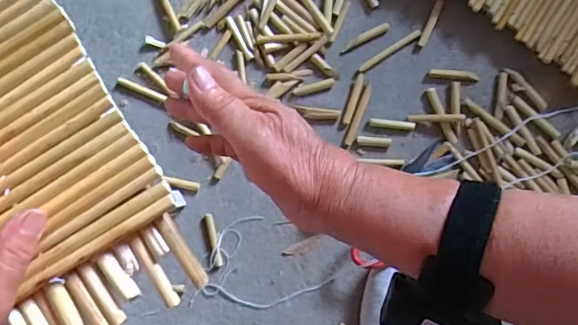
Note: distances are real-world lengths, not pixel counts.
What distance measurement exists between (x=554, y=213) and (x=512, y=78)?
0.348m

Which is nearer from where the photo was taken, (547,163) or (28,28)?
(28,28)

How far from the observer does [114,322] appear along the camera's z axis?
311 millimetres

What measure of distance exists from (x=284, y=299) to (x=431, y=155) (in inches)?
8.71

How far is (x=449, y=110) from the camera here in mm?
551

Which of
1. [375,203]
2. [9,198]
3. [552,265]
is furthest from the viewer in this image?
[9,198]

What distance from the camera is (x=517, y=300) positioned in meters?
0.253

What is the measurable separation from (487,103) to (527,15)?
0.319 ft

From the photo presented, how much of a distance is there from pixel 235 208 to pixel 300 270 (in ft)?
0.320

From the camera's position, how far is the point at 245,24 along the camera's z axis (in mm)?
556

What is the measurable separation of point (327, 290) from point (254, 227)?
0.103 m

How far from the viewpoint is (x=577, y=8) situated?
53.5 cm

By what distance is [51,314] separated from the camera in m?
0.311

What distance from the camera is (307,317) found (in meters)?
0.555

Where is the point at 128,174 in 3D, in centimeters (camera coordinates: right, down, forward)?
(-9.5, 0.7, 30.2)

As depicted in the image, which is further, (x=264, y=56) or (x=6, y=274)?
(x=264, y=56)

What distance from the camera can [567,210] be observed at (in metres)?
0.243

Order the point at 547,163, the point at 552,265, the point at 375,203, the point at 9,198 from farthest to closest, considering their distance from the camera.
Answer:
1. the point at 547,163
2. the point at 9,198
3. the point at 375,203
4. the point at 552,265

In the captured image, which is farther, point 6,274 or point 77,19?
point 77,19

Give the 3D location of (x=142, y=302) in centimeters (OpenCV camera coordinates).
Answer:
(-15.9, 15.3, 55.7)

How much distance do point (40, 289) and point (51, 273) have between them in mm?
17

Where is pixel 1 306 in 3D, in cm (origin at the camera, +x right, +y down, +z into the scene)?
(-16.0, 8.0, 28.6)

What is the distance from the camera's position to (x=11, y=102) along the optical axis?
0.309m
